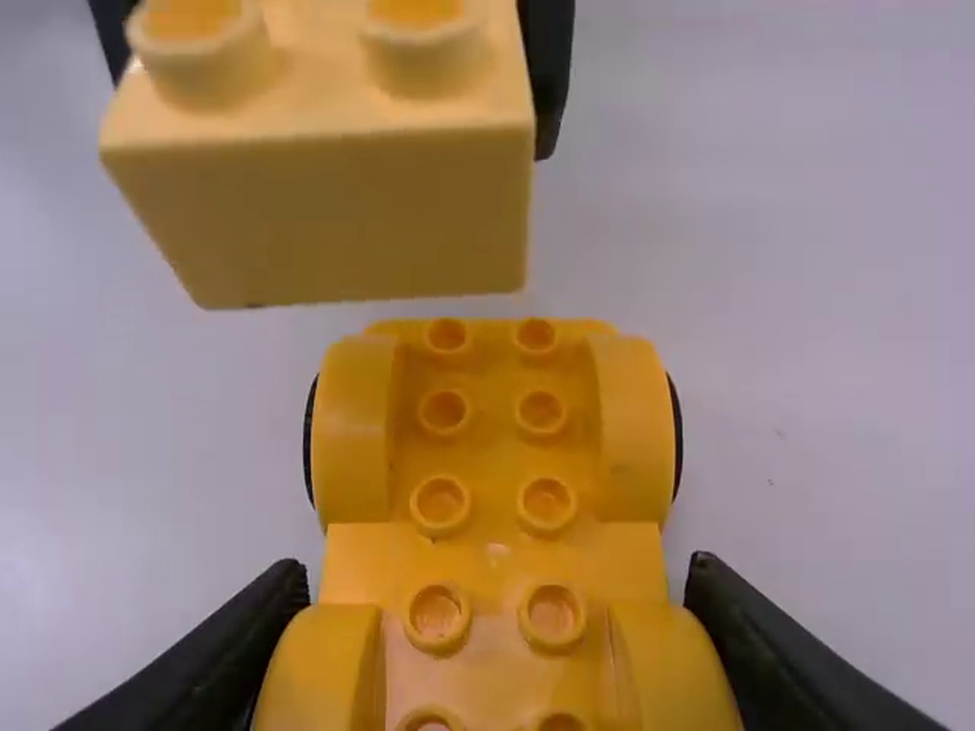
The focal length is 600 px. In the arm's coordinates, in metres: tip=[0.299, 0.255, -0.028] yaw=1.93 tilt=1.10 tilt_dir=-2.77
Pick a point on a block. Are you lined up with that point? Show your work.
Block: at (310, 151)
Where the gripper would land if it went straight down: (493, 591)
Error right in the picture: about -0.012 m
Error up in the picture: about 0.012 m
Picture right, in the arm's axes = (cos(yaw), sin(yaw)) = (cos(1.93), sin(1.93)) = (-0.352, 0.936)
Picture up, in the arm's axes = (-sin(yaw), cos(yaw)) = (-0.936, -0.352)
Move = error right * picture right + error up * picture up = -0.012 * (-0.352, 0.936) + 0.012 * (-0.936, -0.352) = (-0.007, -0.015) m
Target = tip + move = (0.299, 0.255) + (-0.007, -0.015) = (0.292, 0.240) m
Distance to move = sqrt((-0.007)^2 + (-0.015)^2) = 0.017 m
Lined up (within 0.02 m)? 0.017 < 0.02, so yes
